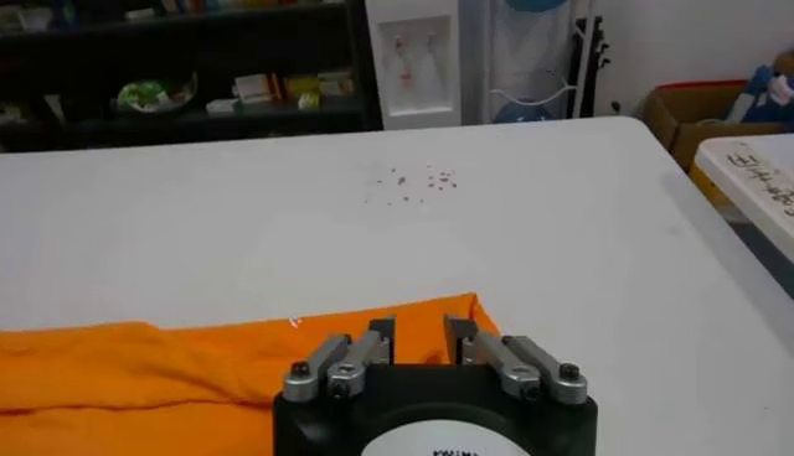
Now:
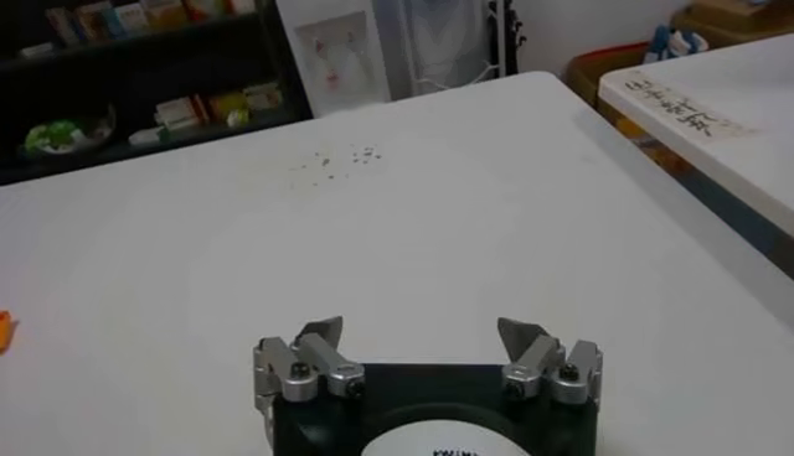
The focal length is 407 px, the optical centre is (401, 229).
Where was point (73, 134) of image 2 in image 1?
[159, 96]
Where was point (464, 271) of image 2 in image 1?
[530, 329]
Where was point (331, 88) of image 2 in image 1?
[404, 87]
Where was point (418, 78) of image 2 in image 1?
[491, 88]
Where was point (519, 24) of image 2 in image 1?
[605, 45]
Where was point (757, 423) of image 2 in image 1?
out of view
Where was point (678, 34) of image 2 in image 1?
[782, 78]
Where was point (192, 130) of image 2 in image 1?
[265, 107]
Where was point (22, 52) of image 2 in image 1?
[128, 15]
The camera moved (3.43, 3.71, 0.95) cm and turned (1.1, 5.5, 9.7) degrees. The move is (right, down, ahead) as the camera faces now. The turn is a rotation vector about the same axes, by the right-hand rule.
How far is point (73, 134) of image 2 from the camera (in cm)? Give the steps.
In image 1: (159, 96)
Lens distortion: small
With the camera's turn undone = (159, 96) rotated by (-1.1, -5.5, -9.7) degrees = (84, 144)
Parallax in x = 84 − 73 = 11 px
Pixels from centre = 84 − 401 = -317 px
Depth = (focal length × move right − pixels from centre × move ahead) ÷ parallax = (407 × 3.43 − (-317) × 0.95) ÷ 11 = (1396.01 − (-301.15)) ÷ 11 = 1697.16 ÷ 11 = 154.3 cm
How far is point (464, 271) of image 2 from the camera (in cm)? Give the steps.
In image 1: (530, 329)
Lens distortion: small
With the camera's turn undone = (530, 329) rotated by (-1.1, -5.5, -9.7) degrees = (504, 315)
Parallax in y = 315 − 271 = 44 px
Pixels from centre = 315 − 229 = 86 px
Depth = (focal length × move down − pixels from centre × move ahead) ÷ parallax = (407 × 3.71 − 86 × 0.95) ÷ 44 = (1509.97 − 81.7) ÷ 44 = 1428.27 ÷ 44 = 32.5 cm
